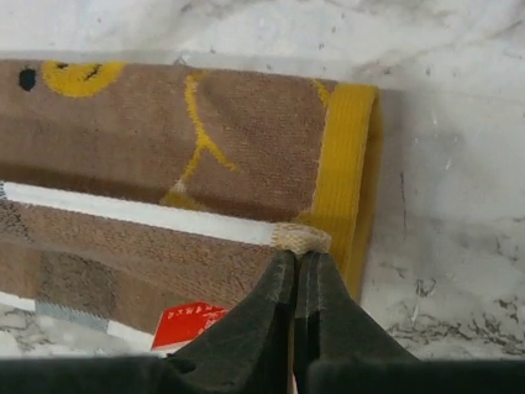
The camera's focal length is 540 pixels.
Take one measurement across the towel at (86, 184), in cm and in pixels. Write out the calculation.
Actual size ~ 12.0 cm
Edge pixels: (80, 321), (93, 63)
Apparent size = sqrt((93 - 80)**2 + (321 - 63)**2) = 258 px
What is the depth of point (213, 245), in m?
0.180
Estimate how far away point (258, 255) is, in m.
0.171
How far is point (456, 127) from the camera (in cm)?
19.5
